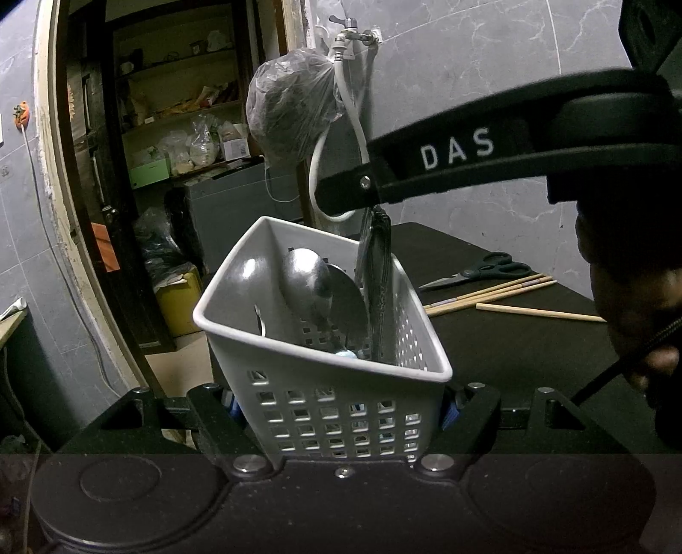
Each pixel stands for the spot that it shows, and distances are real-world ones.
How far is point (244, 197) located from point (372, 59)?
0.693m

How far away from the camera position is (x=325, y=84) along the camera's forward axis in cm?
63.1

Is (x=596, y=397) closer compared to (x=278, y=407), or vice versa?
(x=278, y=407)

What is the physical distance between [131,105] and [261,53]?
849mm

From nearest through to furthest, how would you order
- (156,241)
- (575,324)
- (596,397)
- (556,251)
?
(596,397) < (575,324) < (556,251) < (156,241)

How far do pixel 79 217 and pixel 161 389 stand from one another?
0.692m

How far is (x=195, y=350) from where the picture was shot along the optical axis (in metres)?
1.567

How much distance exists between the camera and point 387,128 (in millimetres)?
718

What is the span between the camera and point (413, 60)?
541mm

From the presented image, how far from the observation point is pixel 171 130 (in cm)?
163.3

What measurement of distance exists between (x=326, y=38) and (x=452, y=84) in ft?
1.185

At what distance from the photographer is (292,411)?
10.4cm

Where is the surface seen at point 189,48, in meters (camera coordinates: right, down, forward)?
(-0.946, -1.449, 1.443)

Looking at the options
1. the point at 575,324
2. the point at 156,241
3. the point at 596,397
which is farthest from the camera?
the point at 156,241

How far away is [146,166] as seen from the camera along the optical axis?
1.568m

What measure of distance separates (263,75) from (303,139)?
185 mm

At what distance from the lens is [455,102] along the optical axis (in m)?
0.495

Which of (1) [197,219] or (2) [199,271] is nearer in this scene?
(1) [197,219]

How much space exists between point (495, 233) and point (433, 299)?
212 mm

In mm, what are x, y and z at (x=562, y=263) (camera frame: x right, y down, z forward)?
(334, -25, 398)

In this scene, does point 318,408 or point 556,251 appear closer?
point 318,408

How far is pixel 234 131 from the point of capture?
1802 millimetres

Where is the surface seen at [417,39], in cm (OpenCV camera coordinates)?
(15.3, -48.7, 50.4)
